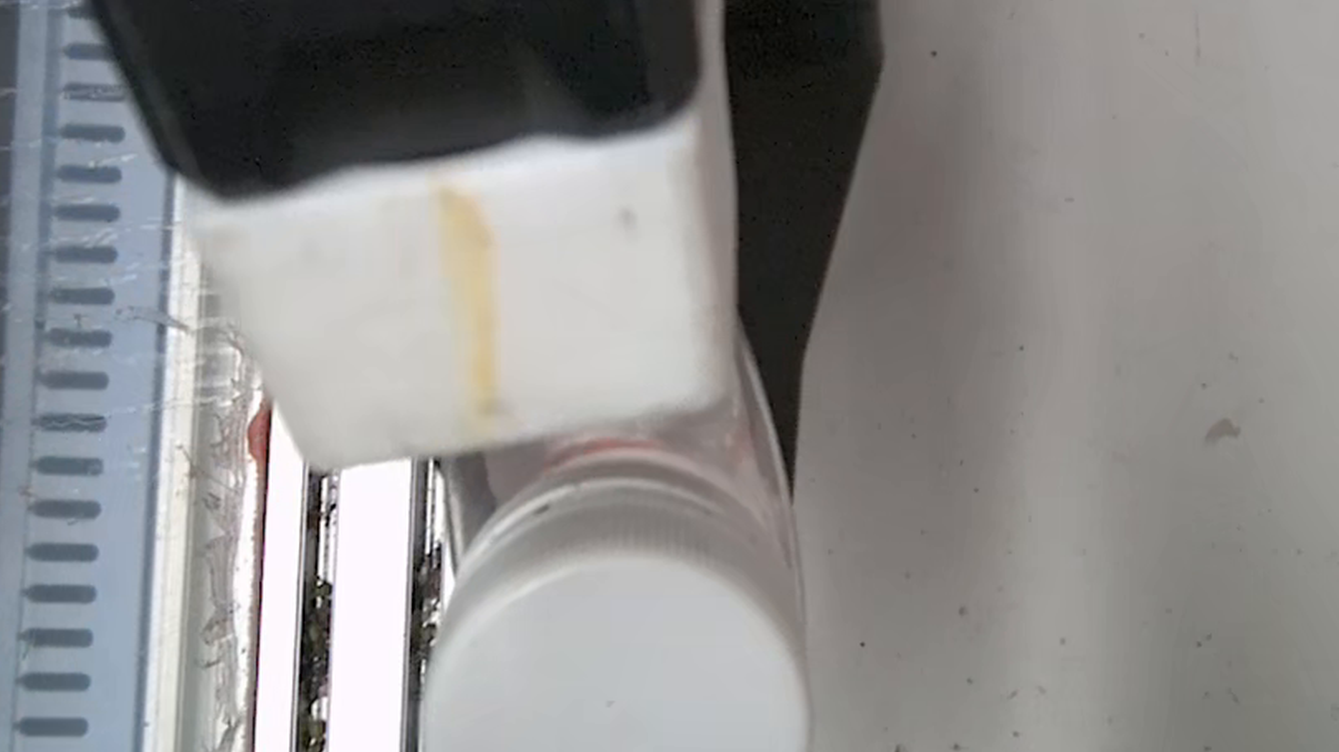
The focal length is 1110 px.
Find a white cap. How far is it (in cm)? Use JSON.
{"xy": [667, 737], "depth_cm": 11.3}
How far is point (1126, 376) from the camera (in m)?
0.34
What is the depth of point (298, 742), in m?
0.31
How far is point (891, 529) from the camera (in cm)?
33.1
